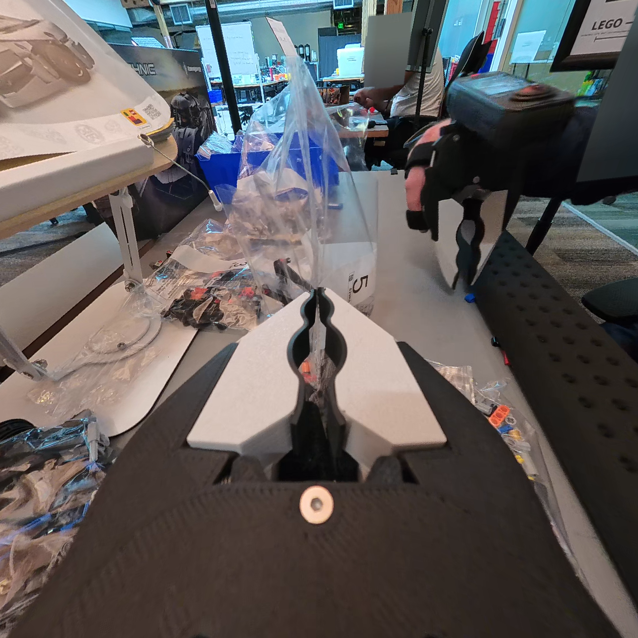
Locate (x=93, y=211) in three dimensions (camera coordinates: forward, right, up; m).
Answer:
(2.347, -1.974, 0.946)

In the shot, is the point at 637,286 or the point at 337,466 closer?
the point at 337,466

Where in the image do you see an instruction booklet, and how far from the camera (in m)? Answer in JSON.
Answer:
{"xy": [69, 103], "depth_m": 0.221}

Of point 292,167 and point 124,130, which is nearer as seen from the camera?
point 292,167

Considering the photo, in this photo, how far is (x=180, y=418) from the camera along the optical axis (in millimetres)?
69

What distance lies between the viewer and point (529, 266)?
13.26 inches

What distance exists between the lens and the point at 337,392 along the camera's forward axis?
76 millimetres

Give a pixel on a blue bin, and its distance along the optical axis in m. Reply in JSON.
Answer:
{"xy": [224, 165], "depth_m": 0.557}

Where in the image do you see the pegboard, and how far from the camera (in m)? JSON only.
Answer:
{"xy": [569, 345], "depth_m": 0.242}

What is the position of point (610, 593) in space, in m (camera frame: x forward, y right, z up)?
(0.145, 0.158, -0.149)

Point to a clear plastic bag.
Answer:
(297, 179)

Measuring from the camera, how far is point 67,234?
229.1 cm

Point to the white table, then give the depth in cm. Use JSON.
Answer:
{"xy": [407, 310], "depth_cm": 32.0}

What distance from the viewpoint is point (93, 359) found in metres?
0.278

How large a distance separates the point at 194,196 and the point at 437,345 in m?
0.614

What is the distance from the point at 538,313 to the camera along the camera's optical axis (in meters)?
0.273

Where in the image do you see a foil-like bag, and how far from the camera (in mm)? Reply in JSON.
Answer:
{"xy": [45, 483], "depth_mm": 181}

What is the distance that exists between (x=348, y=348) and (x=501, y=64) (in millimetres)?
5054

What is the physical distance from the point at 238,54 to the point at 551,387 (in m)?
6.219

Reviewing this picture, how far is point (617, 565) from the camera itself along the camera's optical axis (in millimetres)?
151

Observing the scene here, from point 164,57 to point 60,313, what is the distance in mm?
506

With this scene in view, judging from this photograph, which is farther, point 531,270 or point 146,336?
point 531,270

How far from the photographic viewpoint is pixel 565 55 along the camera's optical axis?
562mm
